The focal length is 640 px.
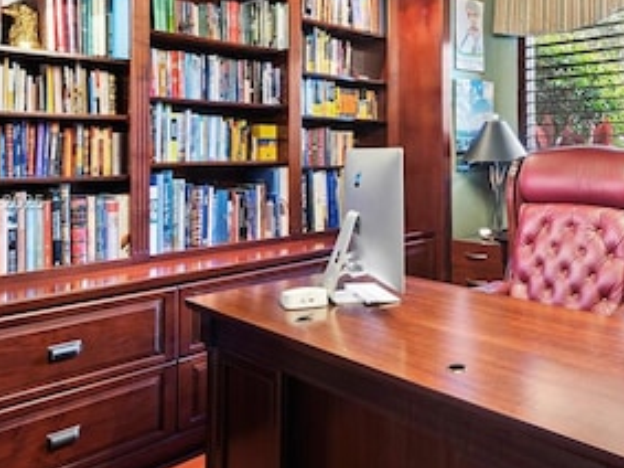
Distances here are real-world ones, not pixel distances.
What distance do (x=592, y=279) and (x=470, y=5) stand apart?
2.23m

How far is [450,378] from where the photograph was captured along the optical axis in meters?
1.30

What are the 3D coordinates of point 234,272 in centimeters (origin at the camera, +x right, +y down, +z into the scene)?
(-29, 16, 285)

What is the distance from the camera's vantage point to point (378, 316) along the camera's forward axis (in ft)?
6.07

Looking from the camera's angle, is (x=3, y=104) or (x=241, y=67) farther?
(x=241, y=67)

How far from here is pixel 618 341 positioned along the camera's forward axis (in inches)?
56.8

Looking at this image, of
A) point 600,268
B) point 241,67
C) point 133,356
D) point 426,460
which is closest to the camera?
point 426,460

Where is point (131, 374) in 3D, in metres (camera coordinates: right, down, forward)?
(-0.63, 0.51, 2.62)

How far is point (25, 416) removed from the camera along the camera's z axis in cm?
242

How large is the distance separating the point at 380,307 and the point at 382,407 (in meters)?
0.51

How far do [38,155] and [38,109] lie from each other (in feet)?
0.58

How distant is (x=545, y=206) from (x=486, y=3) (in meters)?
1.97

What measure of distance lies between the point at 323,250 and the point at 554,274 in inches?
48.2

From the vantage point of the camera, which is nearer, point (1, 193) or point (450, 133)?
point (1, 193)

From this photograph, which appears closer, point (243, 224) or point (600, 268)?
point (600, 268)

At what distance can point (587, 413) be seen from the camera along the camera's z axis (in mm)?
1054

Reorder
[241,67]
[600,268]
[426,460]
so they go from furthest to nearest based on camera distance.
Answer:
[241,67] → [600,268] → [426,460]

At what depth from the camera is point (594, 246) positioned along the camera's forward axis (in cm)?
223

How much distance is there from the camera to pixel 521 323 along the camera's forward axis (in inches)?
65.3

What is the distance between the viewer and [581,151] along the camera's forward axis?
2.38 meters

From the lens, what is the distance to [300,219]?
3417 millimetres

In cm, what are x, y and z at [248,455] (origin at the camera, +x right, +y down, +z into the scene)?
(-16, 65, 203)

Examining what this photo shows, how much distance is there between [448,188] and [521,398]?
2.65m
